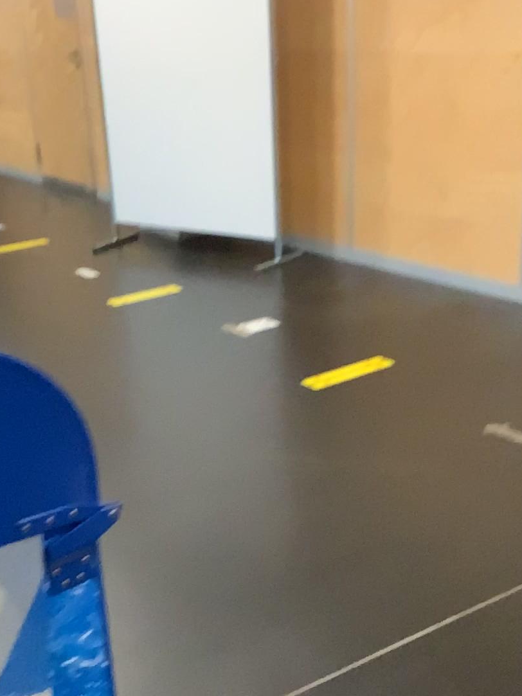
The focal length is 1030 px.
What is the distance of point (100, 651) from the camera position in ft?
3.98

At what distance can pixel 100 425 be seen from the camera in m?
3.66

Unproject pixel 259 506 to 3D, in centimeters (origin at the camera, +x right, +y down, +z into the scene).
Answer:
(0, 47, 300)

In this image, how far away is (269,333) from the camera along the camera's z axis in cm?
440

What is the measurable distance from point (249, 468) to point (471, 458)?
2.29 ft

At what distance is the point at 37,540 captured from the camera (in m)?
1.11

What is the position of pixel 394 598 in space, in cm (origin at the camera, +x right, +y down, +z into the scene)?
(33, 62, 252)

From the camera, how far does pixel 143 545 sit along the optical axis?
2.79 metres

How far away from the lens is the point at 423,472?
319 centimetres

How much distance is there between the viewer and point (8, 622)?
1101 mm

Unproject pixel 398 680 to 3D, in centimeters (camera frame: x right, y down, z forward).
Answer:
(30, 73, 223)

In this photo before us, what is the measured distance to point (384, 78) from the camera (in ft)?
16.9

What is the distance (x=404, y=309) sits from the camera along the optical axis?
4584 mm
